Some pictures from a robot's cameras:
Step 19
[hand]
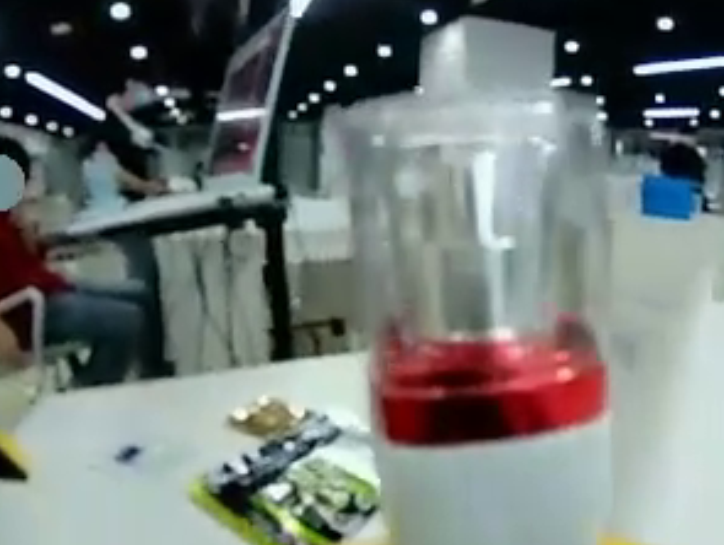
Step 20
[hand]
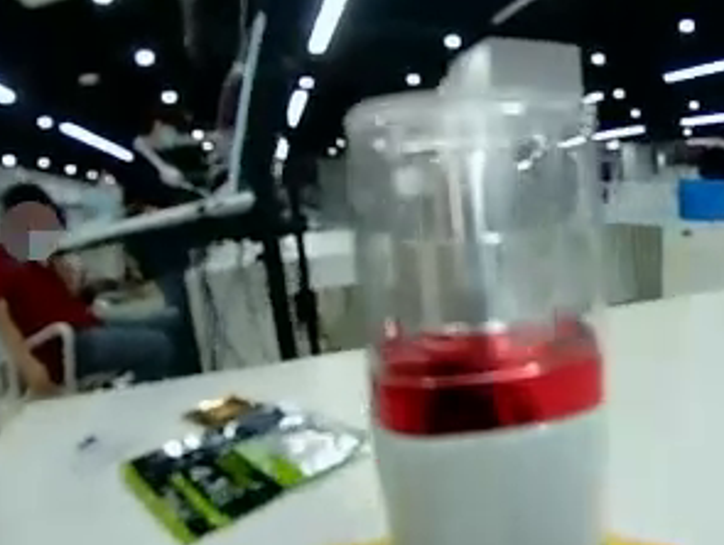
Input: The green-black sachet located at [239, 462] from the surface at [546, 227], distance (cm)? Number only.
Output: 30.1
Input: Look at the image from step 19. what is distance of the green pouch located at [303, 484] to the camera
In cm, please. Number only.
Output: 32.6
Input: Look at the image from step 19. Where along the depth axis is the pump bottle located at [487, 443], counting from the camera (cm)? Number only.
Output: 7.5
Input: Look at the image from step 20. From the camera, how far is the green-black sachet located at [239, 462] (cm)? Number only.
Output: 32.1
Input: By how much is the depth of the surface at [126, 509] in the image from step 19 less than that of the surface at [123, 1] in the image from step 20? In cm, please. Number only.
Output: 290.6
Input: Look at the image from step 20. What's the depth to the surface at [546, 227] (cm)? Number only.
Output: 7.5
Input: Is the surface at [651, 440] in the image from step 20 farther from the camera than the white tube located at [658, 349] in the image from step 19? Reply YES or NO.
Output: YES
